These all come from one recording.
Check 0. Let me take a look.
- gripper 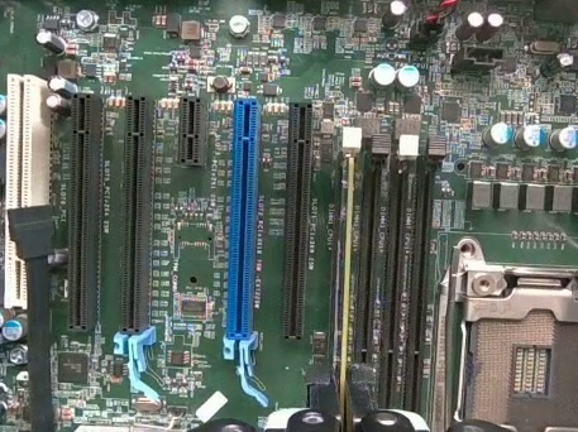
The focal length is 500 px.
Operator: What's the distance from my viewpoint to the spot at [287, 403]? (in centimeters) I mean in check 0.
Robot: Roughly 20.0 cm from the viewpoint.
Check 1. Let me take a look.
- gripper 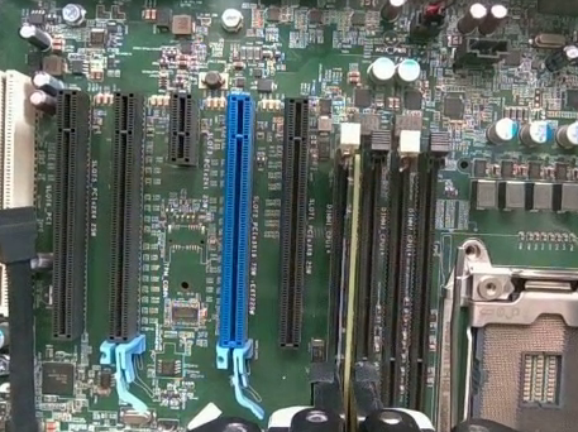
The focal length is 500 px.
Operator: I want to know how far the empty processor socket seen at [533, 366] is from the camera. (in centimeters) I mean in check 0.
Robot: I'd estimate 19.5 cm.
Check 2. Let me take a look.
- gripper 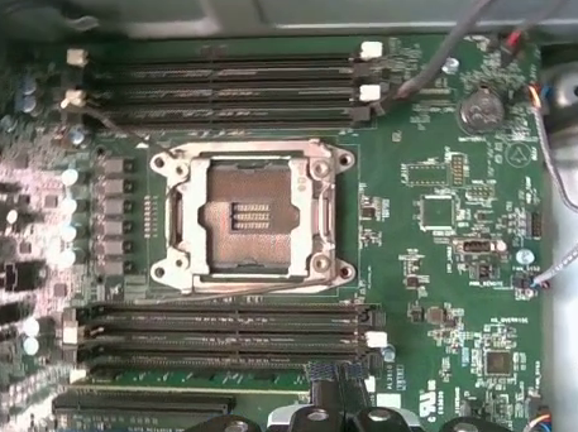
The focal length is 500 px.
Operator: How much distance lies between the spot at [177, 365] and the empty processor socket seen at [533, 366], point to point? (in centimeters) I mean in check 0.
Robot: Approximately 14.2 cm.
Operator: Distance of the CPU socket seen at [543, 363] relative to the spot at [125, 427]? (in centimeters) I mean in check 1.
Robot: Just about 16.1 cm.
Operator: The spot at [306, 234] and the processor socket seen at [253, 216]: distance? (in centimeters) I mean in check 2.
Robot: They're about 2.9 cm apart.
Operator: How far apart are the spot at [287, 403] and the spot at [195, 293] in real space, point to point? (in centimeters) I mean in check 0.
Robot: Around 5.8 cm, point to point.
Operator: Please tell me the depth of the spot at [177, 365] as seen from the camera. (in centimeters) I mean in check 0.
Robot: 20.1 cm or so.
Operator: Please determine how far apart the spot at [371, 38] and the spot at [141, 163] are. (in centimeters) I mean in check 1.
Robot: Around 9.8 cm.
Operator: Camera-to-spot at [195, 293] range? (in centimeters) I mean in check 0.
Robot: Its depth is about 19.9 cm.
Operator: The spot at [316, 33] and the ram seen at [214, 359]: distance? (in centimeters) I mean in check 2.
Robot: It's about 17.3 cm.
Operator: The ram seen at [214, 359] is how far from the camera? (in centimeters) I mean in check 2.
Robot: I'd say 25.4 cm.
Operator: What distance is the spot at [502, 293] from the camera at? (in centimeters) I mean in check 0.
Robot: Somewhere near 19.3 cm.
